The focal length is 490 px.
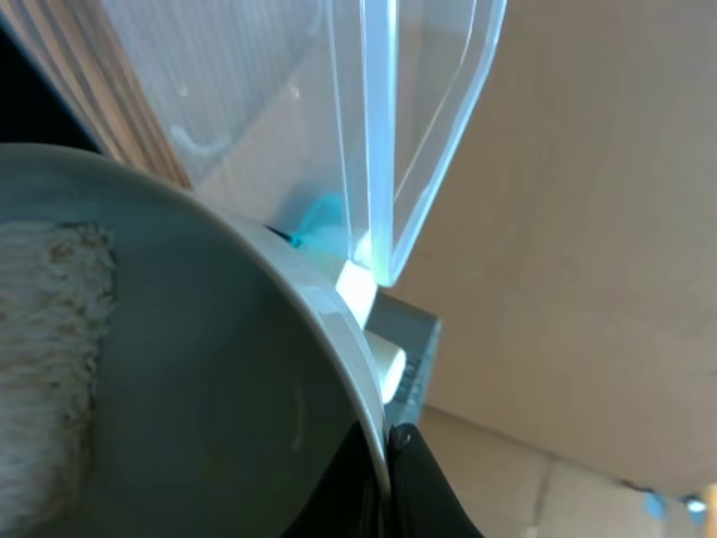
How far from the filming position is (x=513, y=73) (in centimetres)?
49.4

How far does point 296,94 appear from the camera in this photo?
28.8 centimetres

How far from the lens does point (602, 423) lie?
103.7 cm

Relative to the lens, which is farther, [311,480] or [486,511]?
[486,511]

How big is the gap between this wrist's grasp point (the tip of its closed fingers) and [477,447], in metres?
1.34

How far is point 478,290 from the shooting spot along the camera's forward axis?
817 mm

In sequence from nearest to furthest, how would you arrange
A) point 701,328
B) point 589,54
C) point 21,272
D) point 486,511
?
point 21,272 < point 589,54 < point 701,328 < point 486,511

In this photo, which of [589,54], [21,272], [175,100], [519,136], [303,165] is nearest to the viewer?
[21,272]

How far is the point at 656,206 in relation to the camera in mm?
547

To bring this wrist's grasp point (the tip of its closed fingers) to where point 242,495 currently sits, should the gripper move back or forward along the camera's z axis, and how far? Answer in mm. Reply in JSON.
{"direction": "forward", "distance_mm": 30}

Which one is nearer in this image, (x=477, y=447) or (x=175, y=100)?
(x=175, y=100)

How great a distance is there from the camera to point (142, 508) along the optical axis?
0.13 m

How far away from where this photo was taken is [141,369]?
0.404ft

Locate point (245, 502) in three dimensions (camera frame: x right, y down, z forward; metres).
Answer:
(-0.029, 0.060, 0.125)

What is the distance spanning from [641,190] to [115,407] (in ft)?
1.90

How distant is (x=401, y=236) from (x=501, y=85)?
36.5 cm

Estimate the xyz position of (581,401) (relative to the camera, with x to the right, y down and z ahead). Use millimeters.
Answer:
(468, 277, 989)

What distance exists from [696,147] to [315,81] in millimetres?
407

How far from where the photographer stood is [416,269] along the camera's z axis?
0.84 meters

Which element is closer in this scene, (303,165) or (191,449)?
(191,449)

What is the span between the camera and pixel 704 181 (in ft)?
1.64

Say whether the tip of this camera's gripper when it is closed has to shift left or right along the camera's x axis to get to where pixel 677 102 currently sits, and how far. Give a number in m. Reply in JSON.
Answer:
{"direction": "right", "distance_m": 0.302}

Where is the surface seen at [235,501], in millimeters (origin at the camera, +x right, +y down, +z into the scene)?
(-31, 60, 125)

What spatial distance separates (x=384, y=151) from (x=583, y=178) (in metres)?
0.50

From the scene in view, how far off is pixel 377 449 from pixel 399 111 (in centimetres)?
22.5

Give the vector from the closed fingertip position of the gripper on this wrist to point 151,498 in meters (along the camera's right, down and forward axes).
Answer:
(-0.058, 0.026, 0.033)

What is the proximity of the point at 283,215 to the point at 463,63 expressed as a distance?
14.7 centimetres
